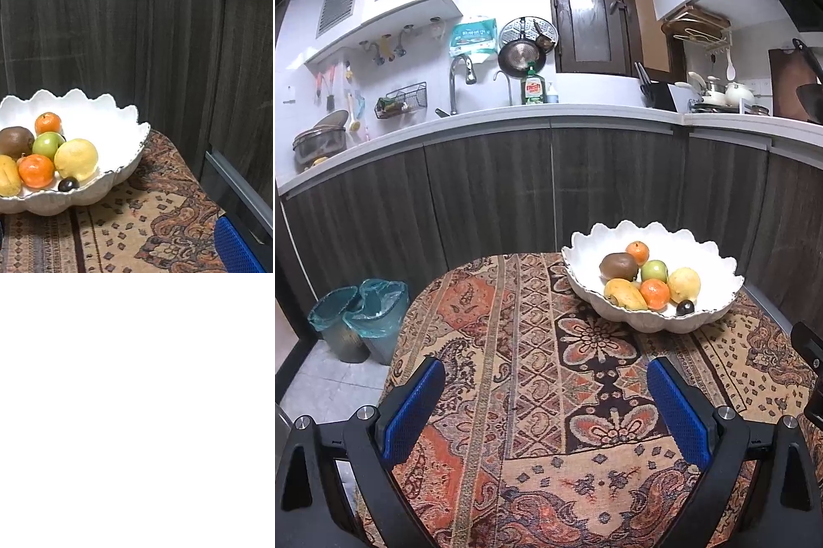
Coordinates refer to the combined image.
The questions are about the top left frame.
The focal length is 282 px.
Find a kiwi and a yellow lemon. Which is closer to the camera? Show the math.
Kiwi: pixel (13, 140), depth ≈ 38.1 cm
Yellow lemon: pixel (76, 159), depth ≈ 34.1 cm
Depths: 34.1 < 38.1
Closer: yellow lemon
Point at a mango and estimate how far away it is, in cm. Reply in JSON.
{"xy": [2, 174], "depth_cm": 32.5}
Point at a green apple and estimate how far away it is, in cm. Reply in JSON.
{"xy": [49, 145], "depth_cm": 37.6}
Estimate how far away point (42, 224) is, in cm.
30.9
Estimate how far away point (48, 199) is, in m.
0.260
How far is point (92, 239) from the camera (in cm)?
28.8
